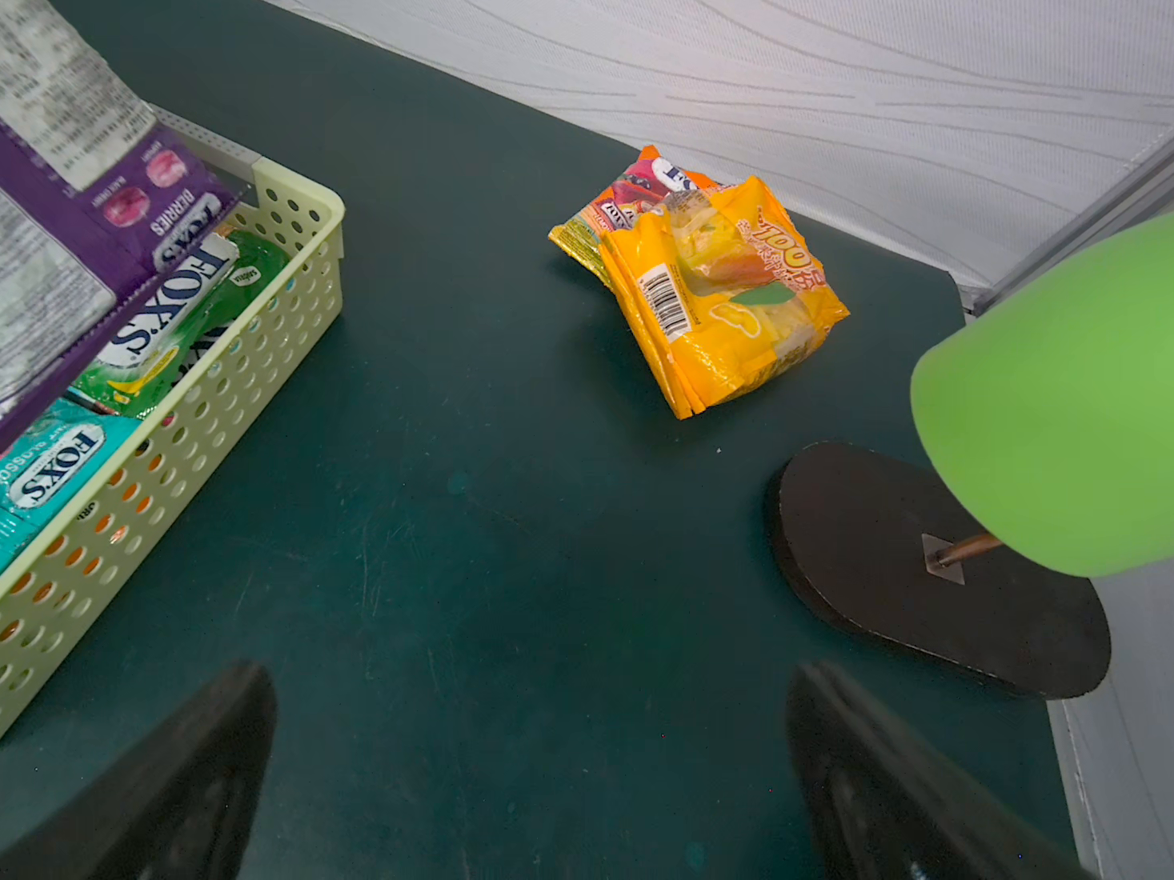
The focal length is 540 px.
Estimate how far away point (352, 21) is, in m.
0.57
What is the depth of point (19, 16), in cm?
20.1
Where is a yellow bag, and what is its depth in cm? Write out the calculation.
Location: (731, 305)
Edge pixels: (665, 201), (770, 377)
Apparent size = √((770 − 665)² + (377 − 201)²) = 205 px
True size ≈ 14.5 cm
Depth = focal length × true size / apparent size = 540 × 14.5 / 205 = 38.2 cm
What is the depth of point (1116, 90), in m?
0.40
